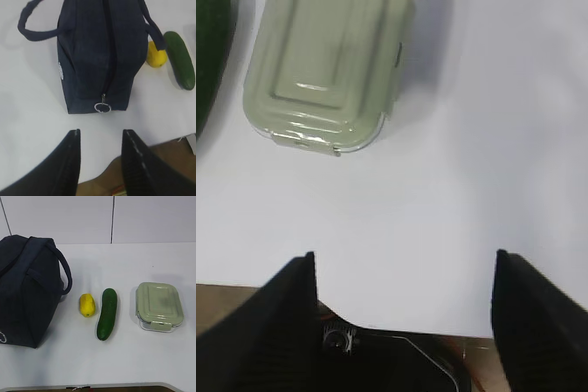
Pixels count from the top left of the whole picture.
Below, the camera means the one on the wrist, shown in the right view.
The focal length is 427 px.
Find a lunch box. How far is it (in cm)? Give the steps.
Location: (331, 73)
Opposite edges: (253, 51), (396, 83)
Size in the image = sqrt((396 - 253)**2 + (83 - 51)**2) = 147 px
True size ~ 10.2 cm
Depth = focal length * true size / size in the image = 427 * 10.2 / 147 = 29.6 cm
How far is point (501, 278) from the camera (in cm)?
11.1
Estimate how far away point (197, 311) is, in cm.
121.6
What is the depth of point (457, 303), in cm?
31.4
